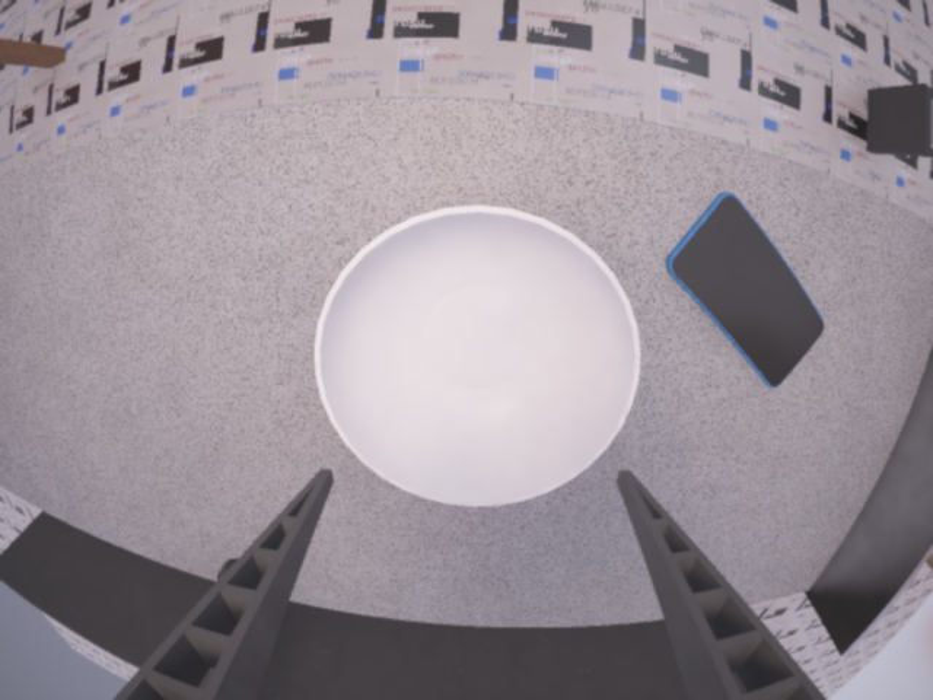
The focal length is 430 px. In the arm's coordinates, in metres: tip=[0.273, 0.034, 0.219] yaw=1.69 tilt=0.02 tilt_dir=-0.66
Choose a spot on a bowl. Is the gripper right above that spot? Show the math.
Bowl: pixel (477, 356)
Going straight down, the gripper lands at: (479, 329)
Error right in the picture ≈ -0.001 m
Error up in the picture ≈ -0.020 m
Picture right, in the arm's axes = (cos(yaw), sin(yaw)) = (cos(1.69), sin(1.69)) = (-0.119, 0.993)
Picture up, in the arm's axes = (-sin(yaw), cos(yaw)) = (-0.993, -0.119)
Move = error right × picture right + error up × picture up = -0.001 × (-0.119, 0.993) + (-0.020) × (-0.993, -0.119) = (0.020, 0.001) m
Goal = tip + move = (0.273, 0.034) + (0.020, 0.001) = (0.293, 0.035) m
Distance to move = √(0.020² + 0.001²) = 0.02002 m
Lined up (within 0.02 m)? 0.02002 ≥ 0.02, so no
